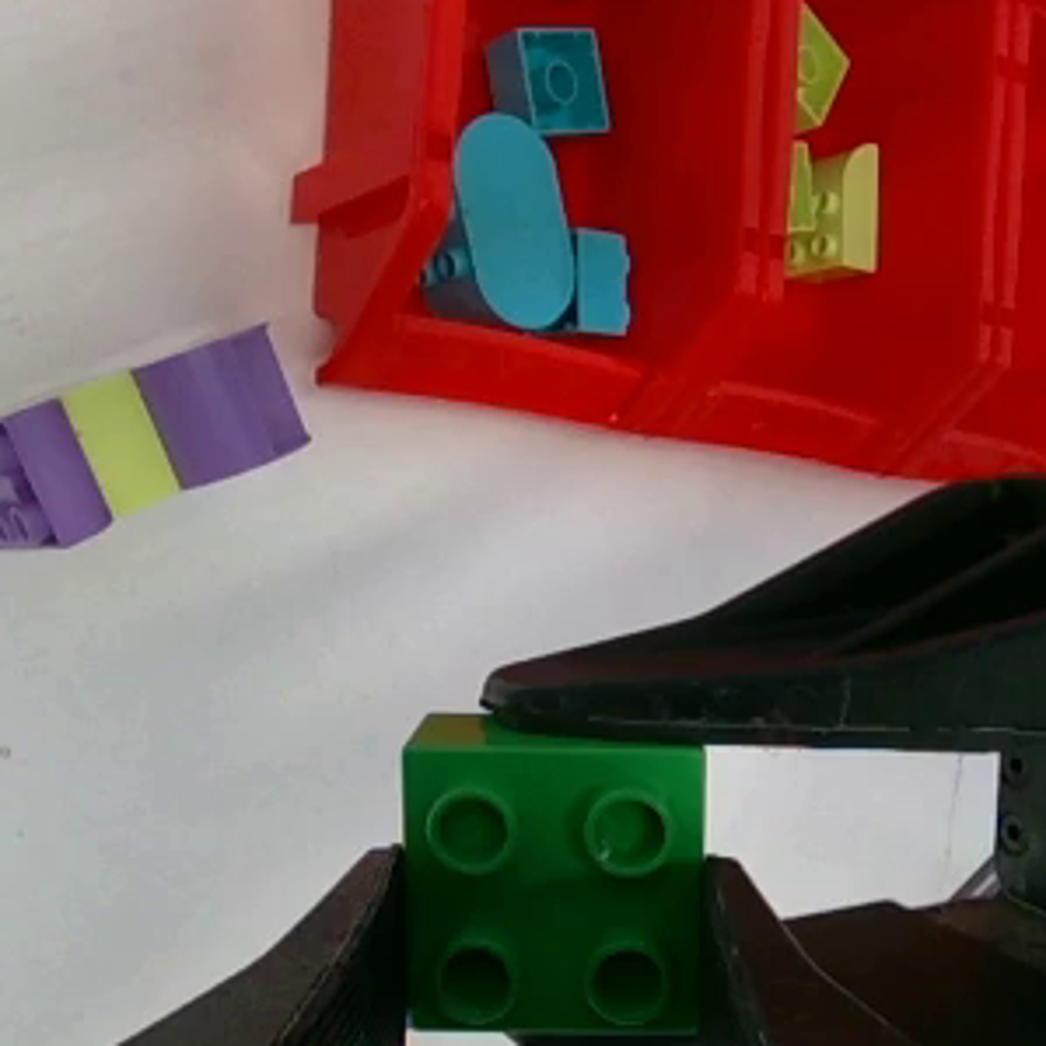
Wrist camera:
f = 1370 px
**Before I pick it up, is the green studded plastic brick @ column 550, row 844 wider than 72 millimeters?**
no

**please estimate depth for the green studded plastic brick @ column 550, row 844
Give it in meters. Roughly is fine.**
0.14 meters

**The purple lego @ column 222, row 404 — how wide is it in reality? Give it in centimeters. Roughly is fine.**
3 centimeters

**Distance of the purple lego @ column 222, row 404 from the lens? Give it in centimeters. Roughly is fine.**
34 centimeters

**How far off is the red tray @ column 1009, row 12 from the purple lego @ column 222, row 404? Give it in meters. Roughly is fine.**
0.33 meters

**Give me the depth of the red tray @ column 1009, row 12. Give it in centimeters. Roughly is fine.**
48 centimeters

